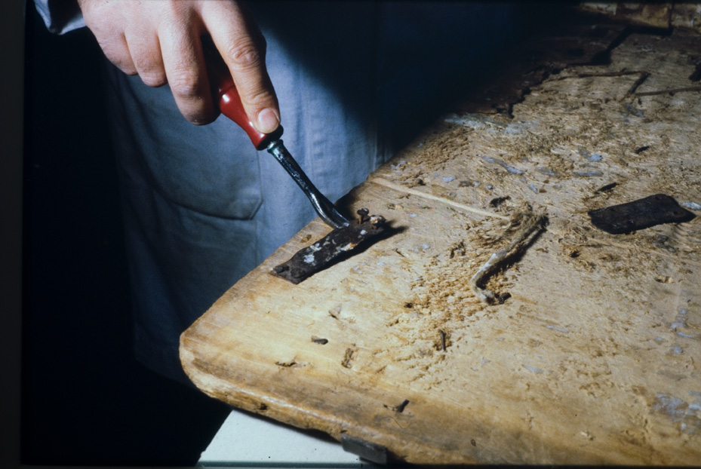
Measured from the camera, the red tool handle at <238, 111> is 41.5 cm away.
